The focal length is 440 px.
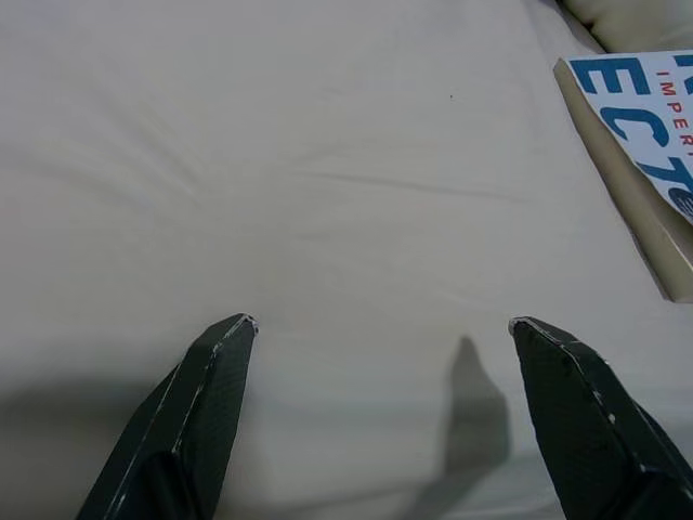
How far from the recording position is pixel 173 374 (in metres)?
0.079

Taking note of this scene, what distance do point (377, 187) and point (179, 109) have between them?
70mm

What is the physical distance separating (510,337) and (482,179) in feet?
0.244

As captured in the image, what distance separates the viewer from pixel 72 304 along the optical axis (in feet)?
0.327

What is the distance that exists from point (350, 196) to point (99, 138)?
3.03 inches

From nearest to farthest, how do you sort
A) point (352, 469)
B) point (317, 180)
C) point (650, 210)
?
point (352, 469) → point (317, 180) → point (650, 210)

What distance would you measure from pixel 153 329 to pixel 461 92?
0.612 ft

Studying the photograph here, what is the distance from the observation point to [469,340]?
13.5 cm

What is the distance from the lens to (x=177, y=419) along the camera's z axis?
71 mm

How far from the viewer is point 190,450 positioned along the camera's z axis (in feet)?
0.230

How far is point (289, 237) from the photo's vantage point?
0.132 meters

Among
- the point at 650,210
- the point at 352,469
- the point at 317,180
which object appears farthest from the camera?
the point at 650,210

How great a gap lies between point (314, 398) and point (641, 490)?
0.069 m

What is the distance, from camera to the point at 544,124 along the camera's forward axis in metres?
0.248

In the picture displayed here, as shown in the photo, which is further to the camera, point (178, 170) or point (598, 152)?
point (598, 152)

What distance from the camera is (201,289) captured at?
11.4 centimetres

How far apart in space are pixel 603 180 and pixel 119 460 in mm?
263

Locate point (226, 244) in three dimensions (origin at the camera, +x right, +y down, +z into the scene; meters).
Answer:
(-0.034, -0.004, 0.123)

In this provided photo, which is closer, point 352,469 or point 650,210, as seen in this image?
point 352,469

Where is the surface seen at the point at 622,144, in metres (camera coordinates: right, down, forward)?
(0.148, -0.062, 0.238)

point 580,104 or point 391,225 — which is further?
point 580,104

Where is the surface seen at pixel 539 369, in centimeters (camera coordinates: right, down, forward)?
(4.1, 2.4, 9.6)

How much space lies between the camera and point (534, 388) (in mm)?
98
